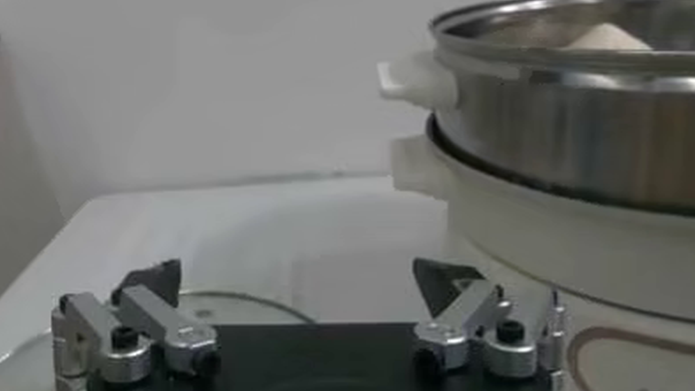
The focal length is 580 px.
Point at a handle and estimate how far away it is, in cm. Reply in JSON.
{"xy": [414, 78], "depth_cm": 35.3}
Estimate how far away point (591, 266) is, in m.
0.29
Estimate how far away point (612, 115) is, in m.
0.26
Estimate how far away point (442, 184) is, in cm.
36.4
